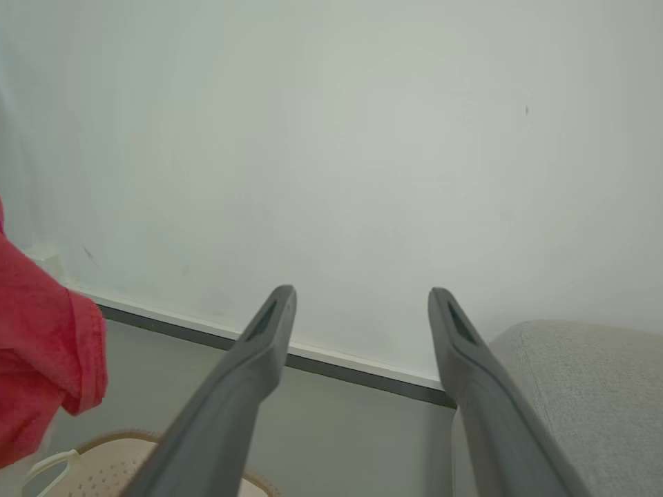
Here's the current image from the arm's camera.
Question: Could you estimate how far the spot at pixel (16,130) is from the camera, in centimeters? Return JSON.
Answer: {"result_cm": 79.3}

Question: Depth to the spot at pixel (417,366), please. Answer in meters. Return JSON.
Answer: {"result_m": 0.686}

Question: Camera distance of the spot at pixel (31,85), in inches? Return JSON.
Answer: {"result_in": 29.1}

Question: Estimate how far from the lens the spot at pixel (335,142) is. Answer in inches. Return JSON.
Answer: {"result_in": 22.9}

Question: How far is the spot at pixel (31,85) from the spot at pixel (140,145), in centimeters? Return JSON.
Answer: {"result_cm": 27.2}

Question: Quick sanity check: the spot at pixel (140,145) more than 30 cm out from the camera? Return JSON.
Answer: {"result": true}

